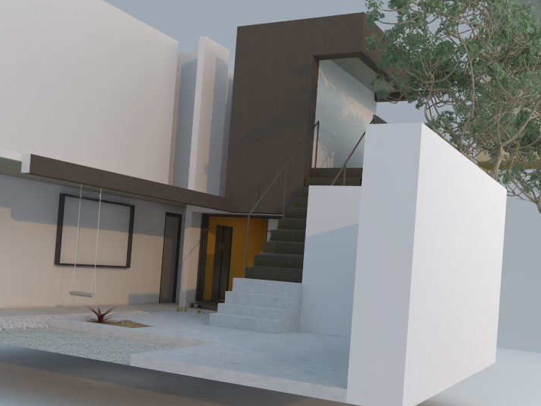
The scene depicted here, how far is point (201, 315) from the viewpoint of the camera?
1185cm

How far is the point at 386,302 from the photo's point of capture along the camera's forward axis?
551cm

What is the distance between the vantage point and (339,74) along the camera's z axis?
14270 mm

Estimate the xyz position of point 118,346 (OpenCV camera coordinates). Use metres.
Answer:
(-1.81, 1.71, 7.96)

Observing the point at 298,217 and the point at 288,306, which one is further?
the point at 298,217

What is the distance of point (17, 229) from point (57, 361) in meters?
2.43

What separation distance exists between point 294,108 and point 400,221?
7.91m

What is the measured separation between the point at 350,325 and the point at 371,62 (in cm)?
569

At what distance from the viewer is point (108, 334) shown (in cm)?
894

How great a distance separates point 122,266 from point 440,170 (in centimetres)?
886

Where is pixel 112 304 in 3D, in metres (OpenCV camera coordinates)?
(-3.16, 2.03, 13.49)

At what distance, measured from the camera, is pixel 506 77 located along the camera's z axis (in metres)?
10.4

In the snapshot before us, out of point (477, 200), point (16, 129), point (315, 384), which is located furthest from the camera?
point (16, 129)

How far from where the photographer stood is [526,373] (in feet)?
42.0

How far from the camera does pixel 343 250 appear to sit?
1006 centimetres

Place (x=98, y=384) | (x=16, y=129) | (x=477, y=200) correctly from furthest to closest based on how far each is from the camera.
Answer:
(x=16, y=129)
(x=98, y=384)
(x=477, y=200)

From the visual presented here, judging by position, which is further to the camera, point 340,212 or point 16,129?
point 16,129

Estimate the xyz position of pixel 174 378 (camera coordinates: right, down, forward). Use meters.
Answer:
(-1.40, 2.54, 9.67)

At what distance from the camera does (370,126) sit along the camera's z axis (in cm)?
576

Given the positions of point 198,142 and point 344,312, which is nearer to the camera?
point 344,312

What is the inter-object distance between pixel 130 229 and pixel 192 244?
4.54ft

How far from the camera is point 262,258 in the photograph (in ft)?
36.7

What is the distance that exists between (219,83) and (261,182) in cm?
310
